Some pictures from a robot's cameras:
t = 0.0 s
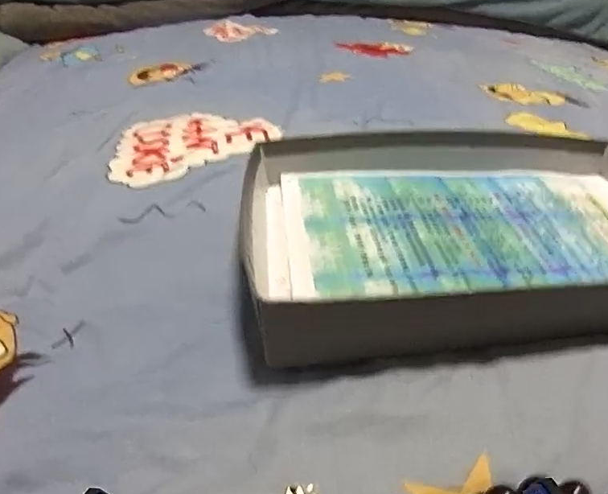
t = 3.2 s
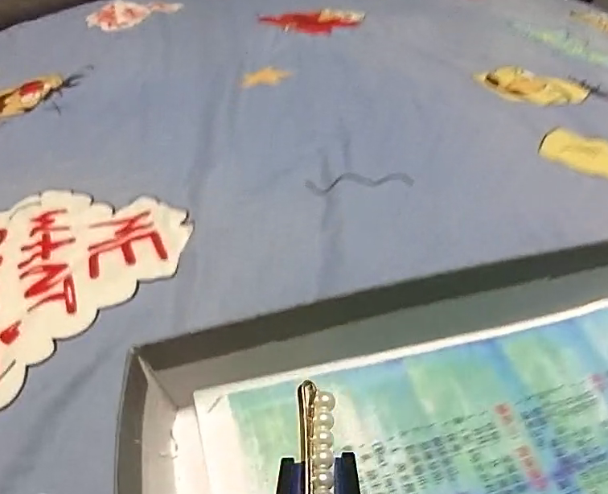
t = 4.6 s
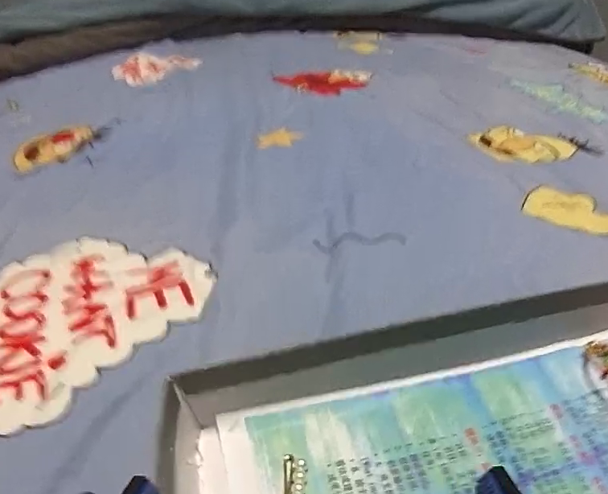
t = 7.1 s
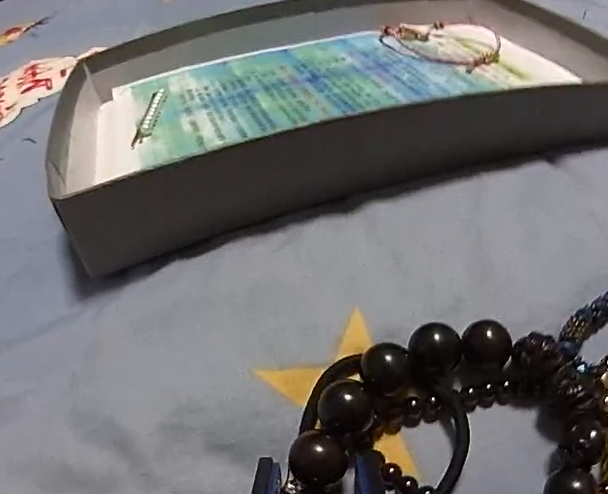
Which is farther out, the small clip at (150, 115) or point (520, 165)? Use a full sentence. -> Comparing point (520, 165) and the small clip at (150, 115), the more distant object is the small clip at (150, 115).
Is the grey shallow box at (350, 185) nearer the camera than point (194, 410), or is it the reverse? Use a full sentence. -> Between the grey shallow box at (350, 185) and point (194, 410), the lens is nearest to point (194, 410).
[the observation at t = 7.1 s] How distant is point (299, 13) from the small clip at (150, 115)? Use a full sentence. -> The distance of the small clip at (150, 115) from point (299, 13) is about 0.129 m.
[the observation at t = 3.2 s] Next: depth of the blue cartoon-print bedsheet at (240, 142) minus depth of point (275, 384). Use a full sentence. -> Along the depth axis, the blue cartoon-print bedsheet at (240, 142) lies beyond point (275, 384) by 0.148 m.
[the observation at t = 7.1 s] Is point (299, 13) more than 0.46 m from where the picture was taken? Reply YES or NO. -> NO
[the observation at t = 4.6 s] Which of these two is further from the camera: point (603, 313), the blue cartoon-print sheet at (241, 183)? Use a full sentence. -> Of point (603, 313) and the blue cartoon-print sheet at (241, 183), the one sitting further away is the blue cartoon-print sheet at (241, 183).
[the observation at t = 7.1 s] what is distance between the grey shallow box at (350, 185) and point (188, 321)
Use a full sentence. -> The Euclidean distance from the grey shallow box at (350, 185) to point (188, 321) measures 0.078 m.
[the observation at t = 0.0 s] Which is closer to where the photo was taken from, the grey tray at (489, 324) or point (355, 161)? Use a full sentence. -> Looking at the grey tray at (489, 324) and point (355, 161), the camera sits closer to the grey tray at (489, 324).
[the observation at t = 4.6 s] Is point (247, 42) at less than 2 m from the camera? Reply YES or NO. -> YES
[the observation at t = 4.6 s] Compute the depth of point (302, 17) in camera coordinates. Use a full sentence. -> Seen from the camera, point (302, 17) lies at a depth of 0.962 m.
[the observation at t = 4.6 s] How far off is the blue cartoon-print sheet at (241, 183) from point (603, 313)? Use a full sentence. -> The real-world distance between point (603, 313) and the blue cartoon-print sheet at (241, 183) is approximately 0.278 m.
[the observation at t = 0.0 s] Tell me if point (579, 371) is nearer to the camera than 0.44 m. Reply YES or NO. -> YES
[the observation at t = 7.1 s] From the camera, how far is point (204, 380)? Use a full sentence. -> The distance from the camera to point (204, 380) comes out to 0.131 m.
